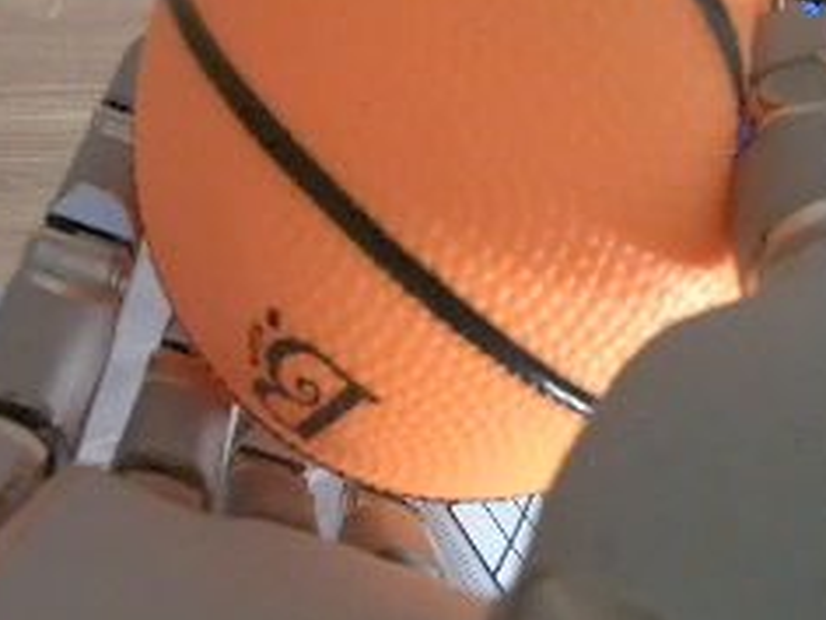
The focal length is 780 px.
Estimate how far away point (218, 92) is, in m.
0.10
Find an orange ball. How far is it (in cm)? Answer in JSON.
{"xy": [442, 131], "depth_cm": 9.0}
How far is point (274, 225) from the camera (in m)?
0.10
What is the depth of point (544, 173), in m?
0.09
